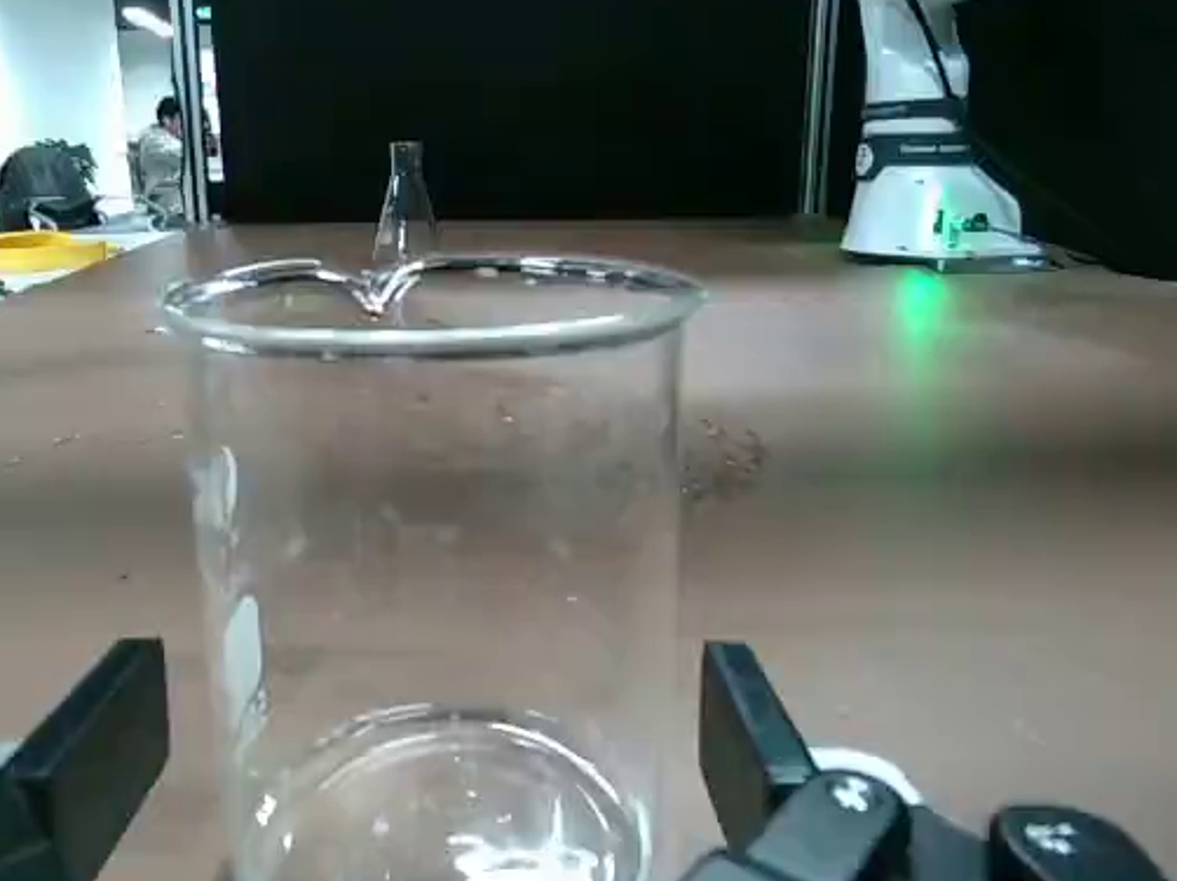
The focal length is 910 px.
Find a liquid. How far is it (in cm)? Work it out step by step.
Pixel: (427, 807)
Edges: (259, 806), (636, 806)
Apparent size = 636 - 259 = 377 px
True size ≈ 7.5 cm
Distance = focal length * true size / apparent size = 910 * 7.5 / 377 = 18.1 cm
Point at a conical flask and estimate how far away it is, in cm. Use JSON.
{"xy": [406, 193], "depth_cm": 107.8}
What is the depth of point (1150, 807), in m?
0.20
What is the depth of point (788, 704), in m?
0.24
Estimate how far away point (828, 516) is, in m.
0.36
